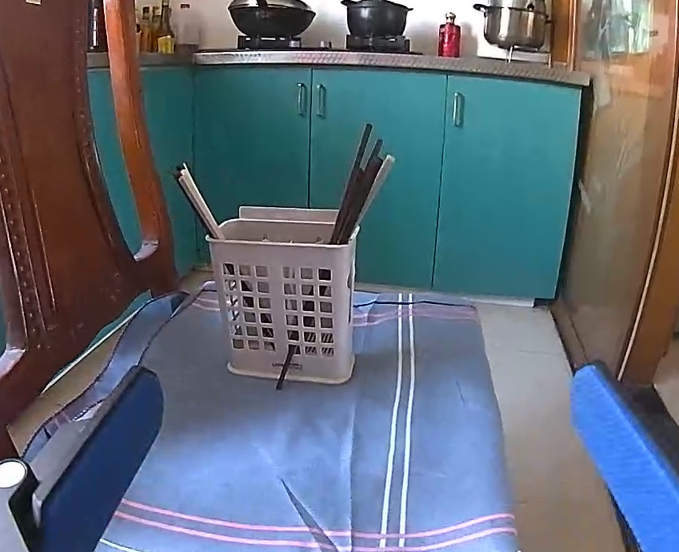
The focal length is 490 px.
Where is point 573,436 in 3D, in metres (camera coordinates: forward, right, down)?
(1.019, 0.539, 0.388)

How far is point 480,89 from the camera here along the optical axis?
1352 millimetres

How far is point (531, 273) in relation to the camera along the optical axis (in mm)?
1539

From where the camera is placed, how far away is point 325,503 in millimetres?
354

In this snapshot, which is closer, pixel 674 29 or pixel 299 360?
pixel 299 360

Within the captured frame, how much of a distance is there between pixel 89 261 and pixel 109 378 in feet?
0.422

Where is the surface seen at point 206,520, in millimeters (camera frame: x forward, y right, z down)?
(335, -103, 188)

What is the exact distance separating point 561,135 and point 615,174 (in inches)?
12.39

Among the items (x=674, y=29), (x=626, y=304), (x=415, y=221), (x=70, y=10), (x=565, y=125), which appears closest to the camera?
(x=70, y=10)

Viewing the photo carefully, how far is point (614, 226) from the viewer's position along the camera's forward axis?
107.5 cm

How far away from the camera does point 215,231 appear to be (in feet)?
1.533

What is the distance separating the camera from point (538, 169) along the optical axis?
1.404 m

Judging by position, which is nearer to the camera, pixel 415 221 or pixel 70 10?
pixel 70 10

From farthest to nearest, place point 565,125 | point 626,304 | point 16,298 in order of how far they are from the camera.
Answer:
point 565,125 → point 626,304 → point 16,298

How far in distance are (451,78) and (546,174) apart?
16.43 inches

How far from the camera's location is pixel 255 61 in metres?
1.457

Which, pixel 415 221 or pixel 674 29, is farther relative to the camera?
pixel 415 221

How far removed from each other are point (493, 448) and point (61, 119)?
511mm

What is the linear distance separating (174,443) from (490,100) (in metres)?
1.307

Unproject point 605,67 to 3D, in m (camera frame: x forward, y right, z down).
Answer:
(1.170, 0.759, -0.586)

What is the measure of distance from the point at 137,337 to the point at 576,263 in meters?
1.280

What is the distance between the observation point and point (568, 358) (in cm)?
131.2

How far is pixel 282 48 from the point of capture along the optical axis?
1.545 metres
